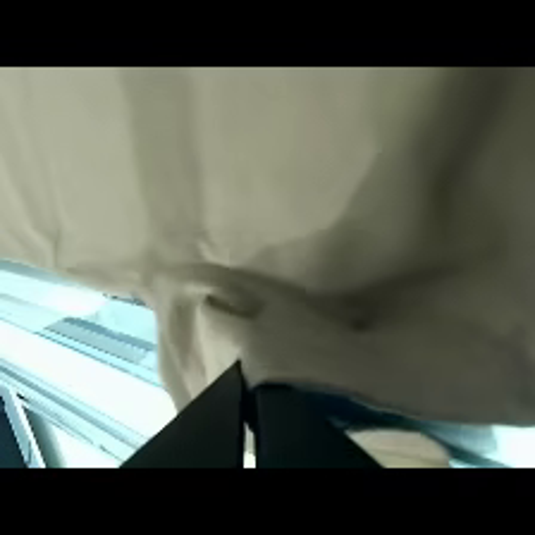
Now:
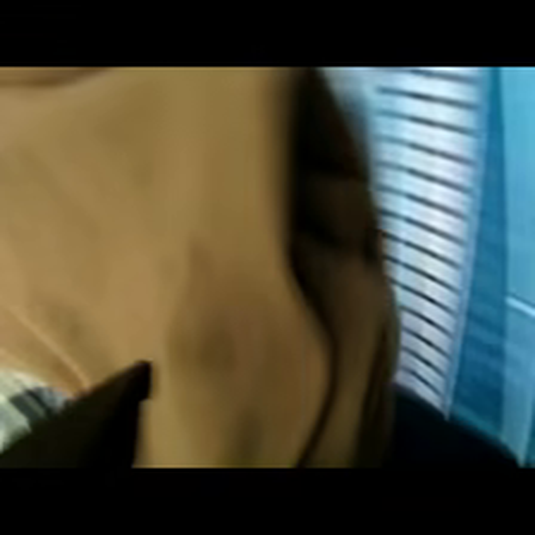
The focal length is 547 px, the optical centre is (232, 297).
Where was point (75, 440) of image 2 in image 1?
on the gripper
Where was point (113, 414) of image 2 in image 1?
on the gripper
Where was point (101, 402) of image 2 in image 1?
on the gripper
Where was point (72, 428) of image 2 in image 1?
on the gripper
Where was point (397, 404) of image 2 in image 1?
on the gripper
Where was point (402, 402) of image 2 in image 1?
on the gripper
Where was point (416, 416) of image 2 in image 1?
on the gripper
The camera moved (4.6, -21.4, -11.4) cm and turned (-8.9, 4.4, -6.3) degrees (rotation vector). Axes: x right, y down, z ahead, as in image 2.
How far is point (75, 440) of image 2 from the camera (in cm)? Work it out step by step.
Same point in image 1: it moves with the camera, so can't triangulate
Estimated depth ≈ 11.0 cm
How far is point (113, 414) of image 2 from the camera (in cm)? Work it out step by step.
Same point in image 1: it moves with the camera, so can't triangulate
Estimated depth ≈ 12.6 cm
